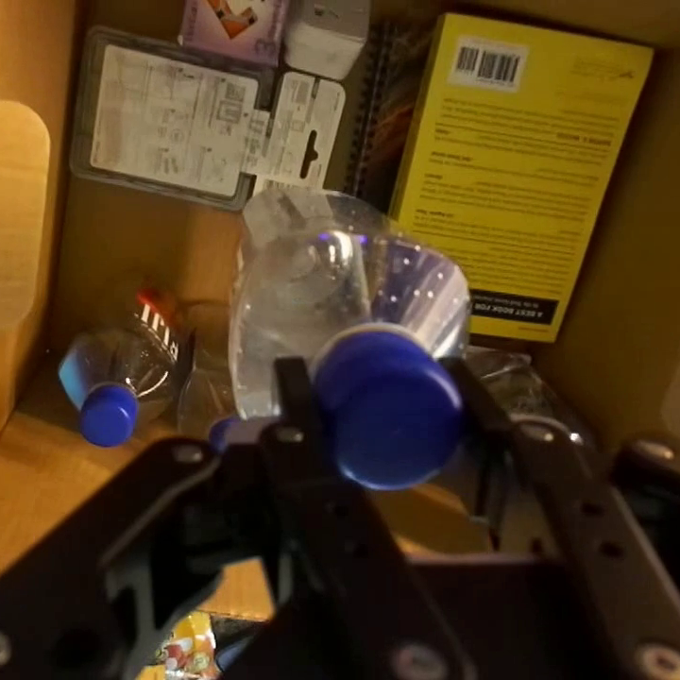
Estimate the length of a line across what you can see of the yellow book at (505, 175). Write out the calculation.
Physical size: about 14.2 cm
Opposite edges: (406, 150), (600, 200)
Size in pixels = sqrt((600 - 406)^2 + (200 - 150)^2) = 200 px
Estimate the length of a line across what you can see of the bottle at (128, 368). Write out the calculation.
Physical size: about 7.0 cm
Opposite edges: (82, 333), (172, 401)
Size in pixels = sqrt((172 - 82)^2 + (401 - 333)^2) = 113 px
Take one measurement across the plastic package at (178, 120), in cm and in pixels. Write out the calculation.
Physical size: about 11.5 cm
Opposite edges: (75, 98), (247, 136)
Size in pixels = sqrt((247 - 75)^2 + (136 - 98)^2) = 176 px
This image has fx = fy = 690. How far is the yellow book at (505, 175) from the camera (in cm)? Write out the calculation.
Depth = focal length * physical size / size in pixels = 690 * 14.2 / 200 = 49.0 cm
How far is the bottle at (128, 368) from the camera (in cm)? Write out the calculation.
Depth = focal length * physical size / size in pixels = 690 * 7.0 / 113 = 42.7 cm
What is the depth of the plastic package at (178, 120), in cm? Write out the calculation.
Depth = focal length * physical size / size in pixels = 690 * 11.5 / 176 = 45.1 cm
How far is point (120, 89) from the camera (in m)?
0.45
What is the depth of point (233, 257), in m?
0.52
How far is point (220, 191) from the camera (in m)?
0.48
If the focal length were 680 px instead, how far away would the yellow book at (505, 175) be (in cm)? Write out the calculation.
Depth = focal length * physical size / size in pixels = 680 * 14.2 / 200 = 48.3 cm
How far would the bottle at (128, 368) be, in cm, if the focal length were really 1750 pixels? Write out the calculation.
Depth = focal length * physical size / size in pixels = 1750 * 7.0 / 113 = 108.4 cm
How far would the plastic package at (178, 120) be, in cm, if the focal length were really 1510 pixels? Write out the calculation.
Depth = focal length * physical size / size in pixels = 1510 * 11.5 / 176 = 98.7 cm
